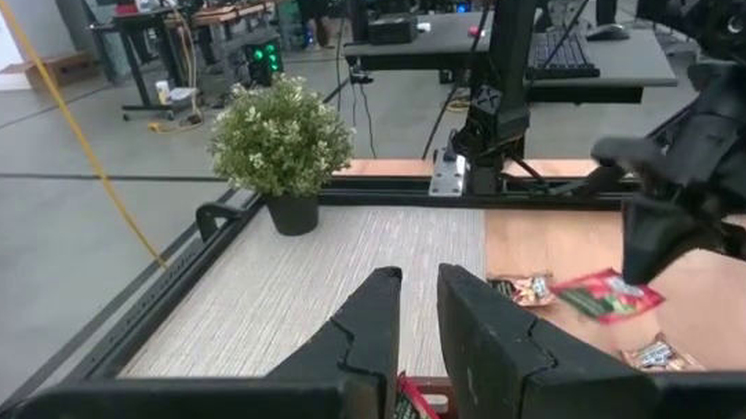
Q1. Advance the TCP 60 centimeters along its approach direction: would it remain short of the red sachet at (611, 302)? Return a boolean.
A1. false

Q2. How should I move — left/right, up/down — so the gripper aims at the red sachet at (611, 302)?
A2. right by 24.2 centimeters, then down by 20.7 centimeters

